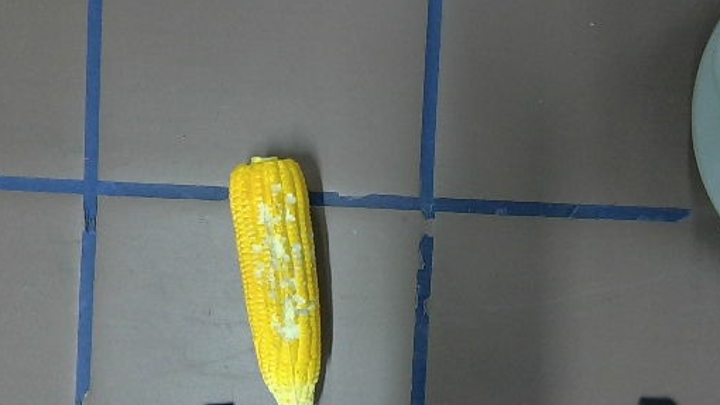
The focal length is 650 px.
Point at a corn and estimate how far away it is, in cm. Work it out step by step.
Pixel: (268, 192)
Edge pixels: (246, 297), (316, 288)
Size in pixels = √((316 − 246)² + (297 − 288)²) = 71 px
True size ≈ 4.6 cm
Distance from the camera = focal length × true size ÷ size in pixels = 650 × 4.6 ÷ 71 = 42.1 cm
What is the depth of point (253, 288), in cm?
42.6
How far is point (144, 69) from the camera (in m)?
0.462
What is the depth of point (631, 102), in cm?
45.7
